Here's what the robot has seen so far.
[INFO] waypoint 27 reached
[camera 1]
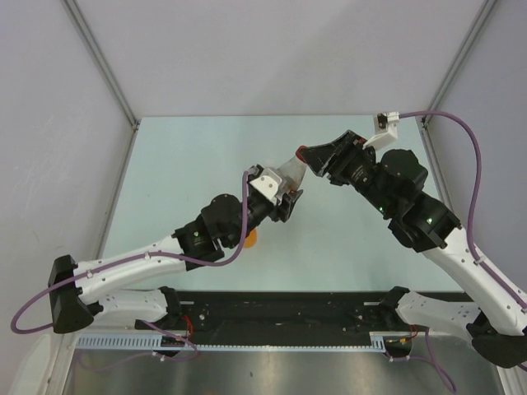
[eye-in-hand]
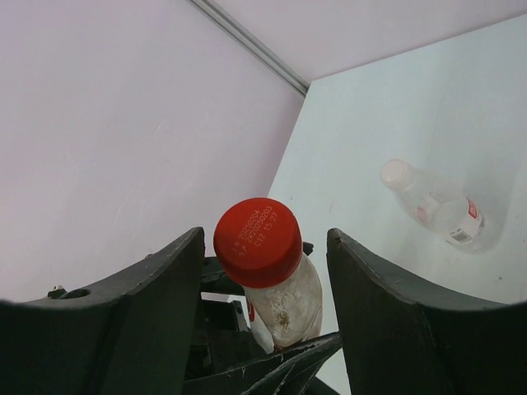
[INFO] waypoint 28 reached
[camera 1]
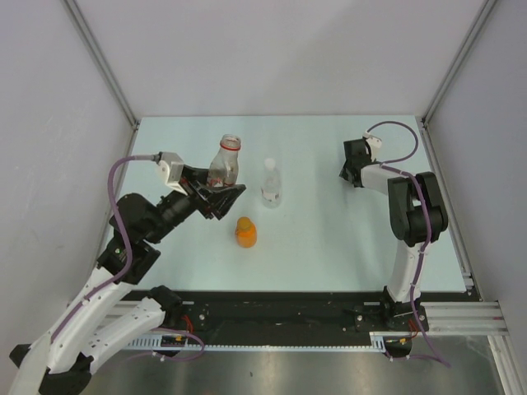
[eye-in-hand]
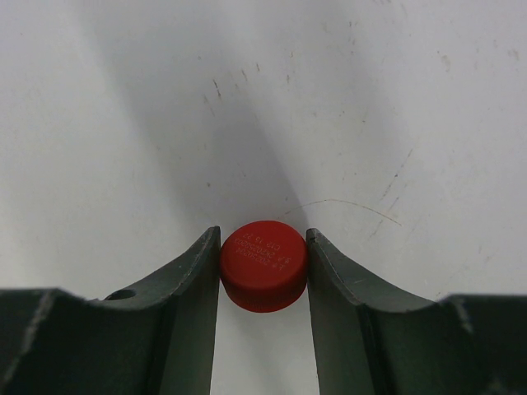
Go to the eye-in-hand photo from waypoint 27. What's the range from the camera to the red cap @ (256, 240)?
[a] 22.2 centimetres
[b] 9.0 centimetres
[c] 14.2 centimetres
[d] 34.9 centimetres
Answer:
c
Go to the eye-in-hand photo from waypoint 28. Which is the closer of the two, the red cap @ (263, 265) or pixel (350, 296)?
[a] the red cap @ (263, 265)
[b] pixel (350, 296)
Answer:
b
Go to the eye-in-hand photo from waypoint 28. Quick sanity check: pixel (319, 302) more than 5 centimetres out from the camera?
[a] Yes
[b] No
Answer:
a
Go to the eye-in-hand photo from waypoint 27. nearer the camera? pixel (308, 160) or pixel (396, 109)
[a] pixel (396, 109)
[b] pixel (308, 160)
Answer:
a
